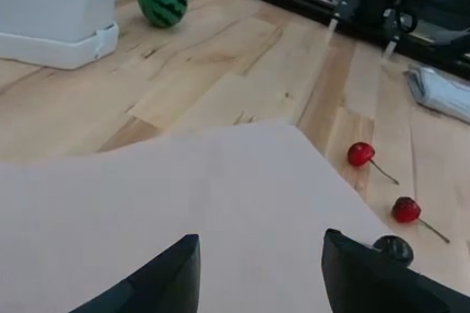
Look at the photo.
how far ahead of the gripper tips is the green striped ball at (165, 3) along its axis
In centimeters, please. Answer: 37 centimeters
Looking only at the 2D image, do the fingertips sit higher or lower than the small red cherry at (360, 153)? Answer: Lower
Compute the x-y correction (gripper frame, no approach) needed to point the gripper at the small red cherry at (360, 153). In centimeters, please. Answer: 11 centimeters right and 3 centimeters down
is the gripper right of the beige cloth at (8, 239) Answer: Yep
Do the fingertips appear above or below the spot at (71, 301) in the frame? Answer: Above
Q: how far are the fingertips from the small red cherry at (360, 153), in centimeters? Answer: 24 centimeters
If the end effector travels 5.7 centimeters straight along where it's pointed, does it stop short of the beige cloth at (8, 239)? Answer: Yep
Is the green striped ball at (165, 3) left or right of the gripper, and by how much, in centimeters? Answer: 8 centimeters left
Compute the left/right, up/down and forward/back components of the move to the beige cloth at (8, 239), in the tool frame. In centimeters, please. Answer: 13 centimeters left, 4 centimeters down and 7 centimeters forward
